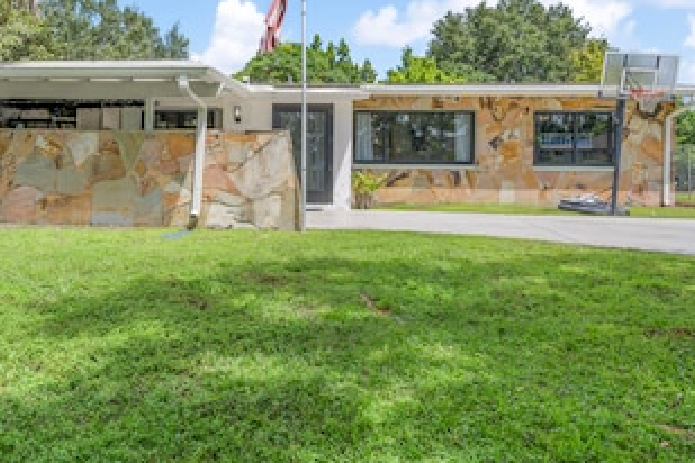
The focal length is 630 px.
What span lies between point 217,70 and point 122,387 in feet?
19.2

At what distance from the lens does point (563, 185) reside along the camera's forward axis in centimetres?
1501

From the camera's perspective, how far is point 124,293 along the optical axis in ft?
16.5

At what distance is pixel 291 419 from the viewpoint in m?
2.87

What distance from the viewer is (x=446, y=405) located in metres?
3.07

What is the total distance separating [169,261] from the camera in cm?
638

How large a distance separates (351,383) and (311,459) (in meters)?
0.80

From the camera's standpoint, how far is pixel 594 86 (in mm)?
14012

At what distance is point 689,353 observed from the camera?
397 cm

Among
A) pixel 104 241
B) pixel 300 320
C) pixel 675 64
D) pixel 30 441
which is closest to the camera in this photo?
pixel 30 441

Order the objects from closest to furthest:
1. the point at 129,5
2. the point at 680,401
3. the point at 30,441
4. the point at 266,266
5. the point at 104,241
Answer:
1. the point at 30,441
2. the point at 680,401
3. the point at 266,266
4. the point at 104,241
5. the point at 129,5

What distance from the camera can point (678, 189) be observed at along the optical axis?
1789 centimetres

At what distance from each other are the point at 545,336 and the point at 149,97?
24.2ft

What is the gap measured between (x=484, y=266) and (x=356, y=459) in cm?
418

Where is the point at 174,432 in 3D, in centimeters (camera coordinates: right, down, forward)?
(-74, 83, 270)

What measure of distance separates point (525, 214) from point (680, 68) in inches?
178

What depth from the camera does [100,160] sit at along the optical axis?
9015 mm

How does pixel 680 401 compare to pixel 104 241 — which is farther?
pixel 104 241

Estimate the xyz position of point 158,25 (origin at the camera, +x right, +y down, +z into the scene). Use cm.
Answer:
(-1432, -1557, 4532)

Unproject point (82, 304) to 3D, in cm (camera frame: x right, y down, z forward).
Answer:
(-200, 54, 467)

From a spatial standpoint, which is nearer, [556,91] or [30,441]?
[30,441]

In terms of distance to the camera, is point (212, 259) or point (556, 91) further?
point (556, 91)

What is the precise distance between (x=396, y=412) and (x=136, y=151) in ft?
23.5
